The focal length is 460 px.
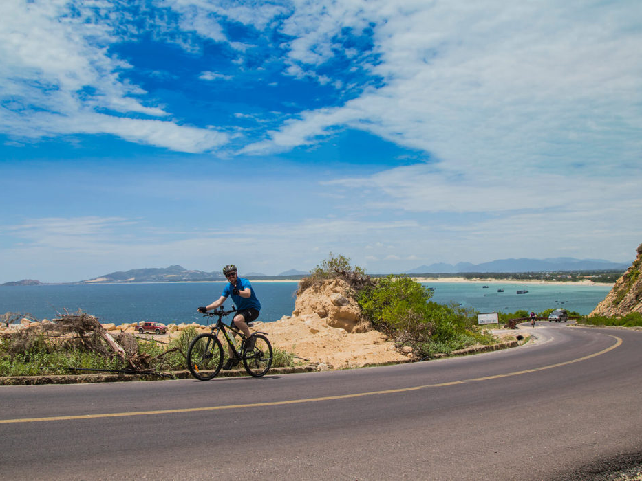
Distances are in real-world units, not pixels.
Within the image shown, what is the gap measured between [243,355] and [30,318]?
5.18 meters

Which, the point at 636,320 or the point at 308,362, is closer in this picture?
the point at 308,362

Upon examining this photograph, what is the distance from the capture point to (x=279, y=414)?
604cm

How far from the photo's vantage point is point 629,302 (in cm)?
4422

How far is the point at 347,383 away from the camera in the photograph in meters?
8.45

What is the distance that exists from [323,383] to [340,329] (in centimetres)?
905

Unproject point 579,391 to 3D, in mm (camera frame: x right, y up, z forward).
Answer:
(4479, -2626, 7916)

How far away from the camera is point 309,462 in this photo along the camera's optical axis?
4.38m

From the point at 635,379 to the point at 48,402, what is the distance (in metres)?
10.5

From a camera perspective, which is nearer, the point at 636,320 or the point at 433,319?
the point at 433,319

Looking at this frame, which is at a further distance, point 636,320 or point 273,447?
point 636,320

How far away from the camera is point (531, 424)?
5788 millimetres

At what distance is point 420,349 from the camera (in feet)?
42.0

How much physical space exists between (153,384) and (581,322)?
47771 millimetres

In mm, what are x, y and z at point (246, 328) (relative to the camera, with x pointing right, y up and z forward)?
(-1433, -1700, 8883)

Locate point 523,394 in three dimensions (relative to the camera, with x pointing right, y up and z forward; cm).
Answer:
(337, -257, 758)

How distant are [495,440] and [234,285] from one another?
5.38 metres

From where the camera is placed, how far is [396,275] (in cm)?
1814

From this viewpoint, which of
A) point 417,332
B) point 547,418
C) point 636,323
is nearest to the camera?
point 547,418

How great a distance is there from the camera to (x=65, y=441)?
4795 mm

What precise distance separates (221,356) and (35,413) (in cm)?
336

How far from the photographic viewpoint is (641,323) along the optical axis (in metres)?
33.7

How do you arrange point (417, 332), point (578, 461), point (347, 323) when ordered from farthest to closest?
point (347, 323)
point (417, 332)
point (578, 461)
